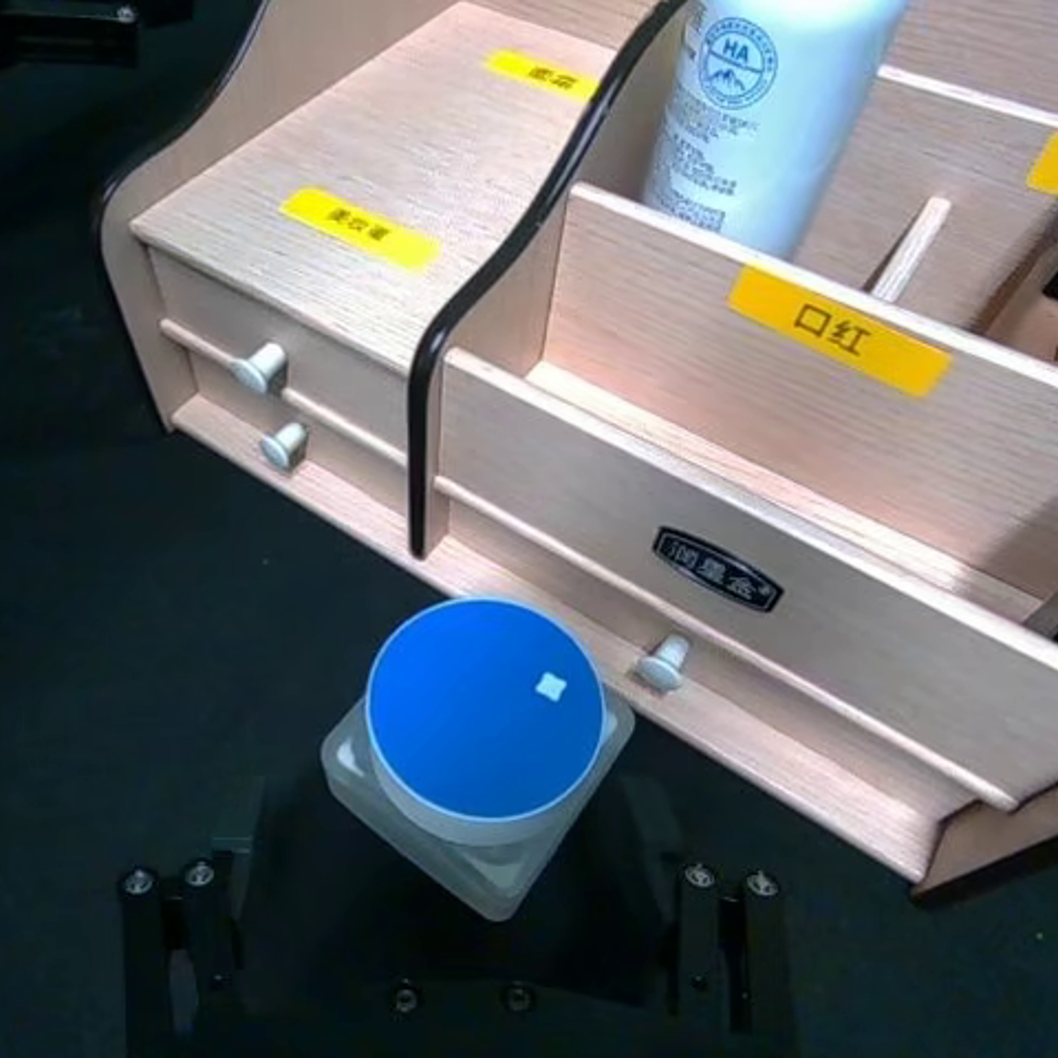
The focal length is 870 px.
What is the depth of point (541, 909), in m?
0.219
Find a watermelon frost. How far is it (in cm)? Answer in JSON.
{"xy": [486, 730], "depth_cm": 19.0}
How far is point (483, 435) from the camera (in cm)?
21.8
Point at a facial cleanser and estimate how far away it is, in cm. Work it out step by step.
Pixel: (772, 111)
Opposite edges: (678, 63), (849, 132)
Size in pixels = √((849 − 678)² + (132 − 63)²) = 184 px
True size ≈ 4.2 cm
Distance = focal length × true size ÷ size in pixels = 870 × 4.2 ÷ 184 = 19.9 cm
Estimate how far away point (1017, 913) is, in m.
0.216
